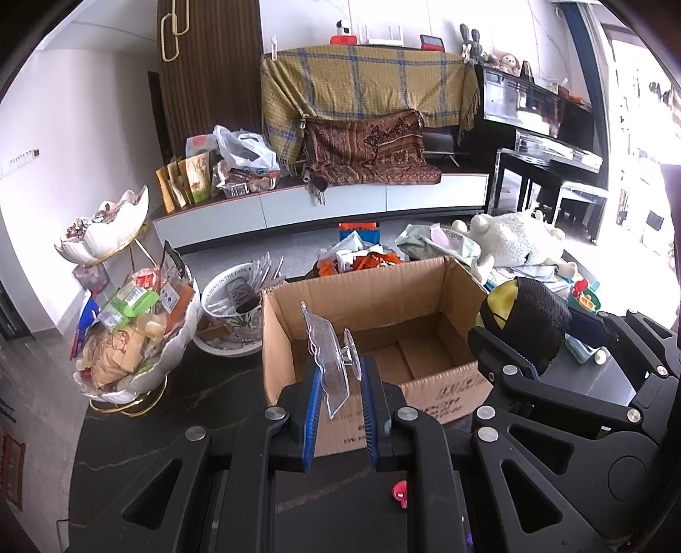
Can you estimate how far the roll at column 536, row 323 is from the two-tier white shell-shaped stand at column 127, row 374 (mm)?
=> 405 mm
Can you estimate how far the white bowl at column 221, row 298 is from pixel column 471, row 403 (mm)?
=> 418 mm
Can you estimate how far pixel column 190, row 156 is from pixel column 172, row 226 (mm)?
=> 456 mm
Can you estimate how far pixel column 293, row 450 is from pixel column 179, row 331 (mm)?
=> 302 mm
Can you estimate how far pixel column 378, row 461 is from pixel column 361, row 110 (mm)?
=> 1540 mm
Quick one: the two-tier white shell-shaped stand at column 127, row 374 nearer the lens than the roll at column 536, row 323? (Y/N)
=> N
